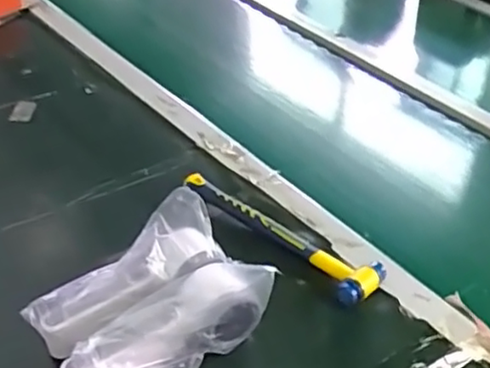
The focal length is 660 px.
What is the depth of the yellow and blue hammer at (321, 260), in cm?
67.8
